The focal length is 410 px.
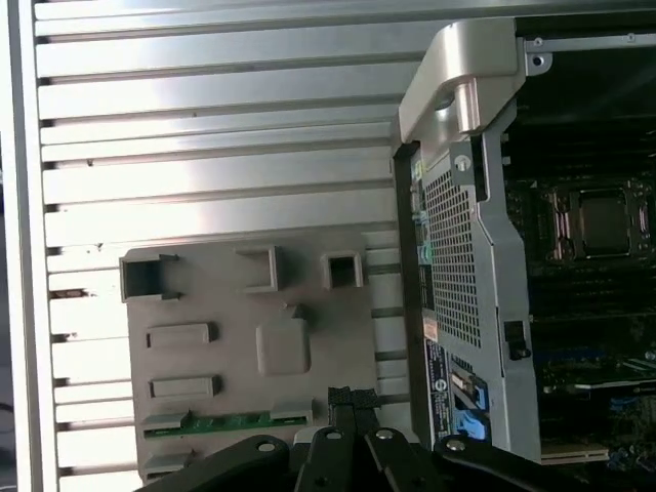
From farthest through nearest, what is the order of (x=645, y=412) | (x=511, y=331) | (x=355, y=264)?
1. (x=645, y=412)
2. (x=355, y=264)
3. (x=511, y=331)

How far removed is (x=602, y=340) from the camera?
35.7 centimetres

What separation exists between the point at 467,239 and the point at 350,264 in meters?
0.13

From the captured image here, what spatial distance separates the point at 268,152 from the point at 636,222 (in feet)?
1.10

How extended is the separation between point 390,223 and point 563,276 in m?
0.16

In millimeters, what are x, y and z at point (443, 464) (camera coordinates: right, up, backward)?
(31, -56, -106)

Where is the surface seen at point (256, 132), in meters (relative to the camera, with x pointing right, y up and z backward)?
(-0.064, 0.111, -0.376)

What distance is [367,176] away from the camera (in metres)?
0.38

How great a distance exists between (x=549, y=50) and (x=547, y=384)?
0.22 meters

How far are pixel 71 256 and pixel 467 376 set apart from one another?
1.151 ft

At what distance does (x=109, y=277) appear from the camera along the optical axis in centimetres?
36.9

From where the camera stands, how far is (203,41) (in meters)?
0.38

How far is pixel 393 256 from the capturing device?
0.37 meters

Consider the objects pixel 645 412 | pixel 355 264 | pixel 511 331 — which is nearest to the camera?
pixel 511 331

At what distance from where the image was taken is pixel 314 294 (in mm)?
366

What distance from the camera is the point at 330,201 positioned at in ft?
1.23

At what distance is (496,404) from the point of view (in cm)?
21.2

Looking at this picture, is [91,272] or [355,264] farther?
[91,272]

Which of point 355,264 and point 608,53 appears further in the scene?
point 355,264

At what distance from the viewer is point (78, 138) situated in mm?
374

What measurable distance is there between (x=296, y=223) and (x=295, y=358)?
170mm

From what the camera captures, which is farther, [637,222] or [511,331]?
[637,222]

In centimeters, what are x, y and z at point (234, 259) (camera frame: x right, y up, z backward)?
(-8.2, -0.7, -36.4)
